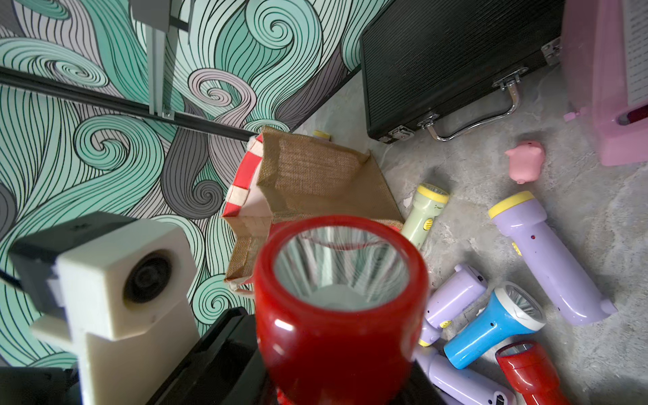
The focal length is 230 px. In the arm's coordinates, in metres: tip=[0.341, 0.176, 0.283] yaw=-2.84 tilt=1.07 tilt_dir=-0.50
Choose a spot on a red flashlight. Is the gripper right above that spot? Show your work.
Red flashlight: pixel (523, 359)
Spot straight below the gripper: (524, 282)
Offset right in the image ≈ -0.004 m
Offset up in the image ≈ -0.069 m
Image right, in the arm's axes = (cos(yaw), sin(yaw)) = (cos(-2.84), sin(-2.84)) = (-0.955, -0.297)
Image up, in the arm's axes = (-sin(yaw), cos(yaw)) = (0.297, -0.955)
Move = offset right · image right + offset up · image up = -0.004 · (-0.955, -0.297) + (-0.069) · (0.297, -0.955) = (-0.017, 0.067) m
Target = tip + move = (0.341, 0.176) + (-0.017, 0.067) = (0.324, 0.243) m
Distance to move = √((-0.017)² + 0.067²) = 0.069 m
Lined up (within 0.02 m)? 0.069 ≥ 0.02, so no
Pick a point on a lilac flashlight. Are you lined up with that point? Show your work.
Lilac flashlight: pixel (518, 215)
Spot straight below the gripper: (524, 282)
Offset right in the image ≈ 0.014 m (as if seen from straight overhead; perspective puts the point's pixel left of the landing spot)
Offset up in the image ≈ 0.067 m
Image right, in the arm's axes = (cos(yaw), sin(yaw)) = (cos(-2.84), sin(-2.84)) = (-0.955, -0.297)
Image up, in the arm's axes = (-sin(yaw), cos(yaw)) = (0.297, -0.955)
Move = offset right · image right + offset up · image up = 0.014 · (-0.955, -0.297) + 0.067 · (0.297, -0.955) = (0.007, -0.068) m
Target = tip + move = (0.341, 0.176) + (0.007, -0.068) = (0.348, 0.108) m
Distance to move = √(0.007² + (-0.068)²) = 0.068 m
Lined up (within 0.02 m)? 0.068 ≥ 0.02, so no
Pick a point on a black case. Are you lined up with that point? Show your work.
Black case: pixel (437, 48)
Spot straight below the gripper: (524, 282)
Offset right in the image ≈ -0.037 m
Offset up in the image ≈ 0.285 m
Image right, in the arm's axes = (cos(yaw), sin(yaw)) = (cos(-2.84), sin(-2.84)) = (-0.955, -0.297)
Image up, in the arm's axes = (-sin(yaw), cos(yaw)) = (0.297, -0.955)
Move = offset right · image right + offset up · image up = -0.037 · (-0.955, -0.297) + 0.285 · (0.297, -0.955) = (0.120, -0.261) m
Target = tip + move = (0.341, 0.176) + (0.120, -0.261) = (0.461, -0.085) m
Distance to move = √(0.120² + (-0.261)²) = 0.287 m
Lined up (within 0.02 m)? 0.287 ≥ 0.02, so no
